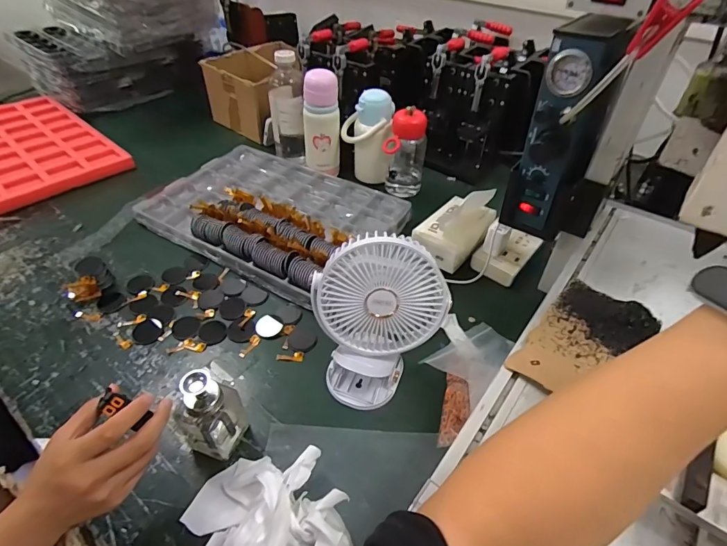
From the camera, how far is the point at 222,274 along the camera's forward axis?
0.70 metres

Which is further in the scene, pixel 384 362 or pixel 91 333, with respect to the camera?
pixel 91 333

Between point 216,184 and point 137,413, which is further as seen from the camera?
point 216,184

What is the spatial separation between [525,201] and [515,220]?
30 millimetres

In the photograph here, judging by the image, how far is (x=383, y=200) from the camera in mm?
855

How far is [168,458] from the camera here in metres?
0.48

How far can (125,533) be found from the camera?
0.42m

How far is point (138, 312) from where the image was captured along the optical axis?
0.64 m

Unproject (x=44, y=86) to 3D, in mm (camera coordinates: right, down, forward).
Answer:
(-927, -540, 1197)

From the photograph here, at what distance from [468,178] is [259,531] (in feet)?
2.61

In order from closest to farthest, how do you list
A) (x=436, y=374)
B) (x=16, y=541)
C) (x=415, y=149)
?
(x=16, y=541), (x=436, y=374), (x=415, y=149)

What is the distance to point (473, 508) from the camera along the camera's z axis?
0.23 meters

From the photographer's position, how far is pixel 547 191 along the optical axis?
52.9 centimetres

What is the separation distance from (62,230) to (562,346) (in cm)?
87.5

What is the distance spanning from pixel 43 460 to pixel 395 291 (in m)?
0.36

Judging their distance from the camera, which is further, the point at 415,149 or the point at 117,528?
the point at 415,149

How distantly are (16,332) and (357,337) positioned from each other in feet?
1.70

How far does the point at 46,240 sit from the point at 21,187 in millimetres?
264

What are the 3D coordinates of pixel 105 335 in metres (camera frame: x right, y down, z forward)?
(-0.381, 0.093, 0.608)

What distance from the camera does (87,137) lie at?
102.4cm

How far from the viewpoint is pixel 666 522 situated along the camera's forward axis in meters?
0.30

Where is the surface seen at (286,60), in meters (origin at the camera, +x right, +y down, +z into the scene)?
(-0.156, -0.426, 0.829)

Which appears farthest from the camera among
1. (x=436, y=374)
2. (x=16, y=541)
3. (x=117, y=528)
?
(x=436, y=374)
